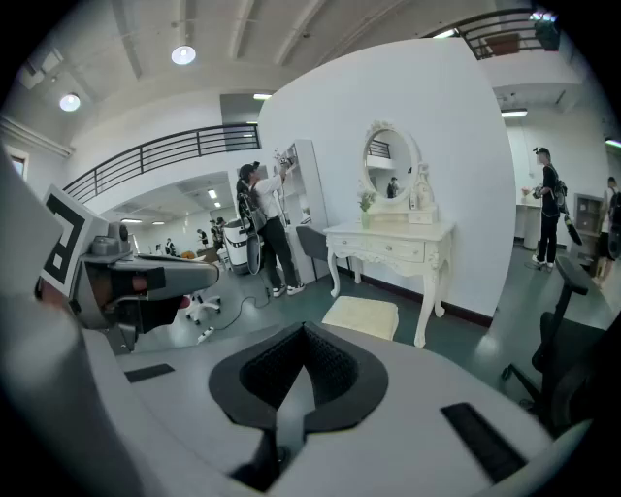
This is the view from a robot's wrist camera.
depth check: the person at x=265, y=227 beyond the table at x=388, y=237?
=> yes
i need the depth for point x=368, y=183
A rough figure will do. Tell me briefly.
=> About 120 centimetres from the camera.
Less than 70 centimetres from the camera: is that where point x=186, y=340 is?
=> no
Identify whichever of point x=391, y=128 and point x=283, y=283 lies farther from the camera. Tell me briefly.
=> Point x=283, y=283, by depth.
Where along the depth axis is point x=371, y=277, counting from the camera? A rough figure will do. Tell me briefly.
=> 155 centimetres or so.
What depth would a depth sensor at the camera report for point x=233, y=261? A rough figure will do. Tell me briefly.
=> Roughly 257 centimetres from the viewpoint.
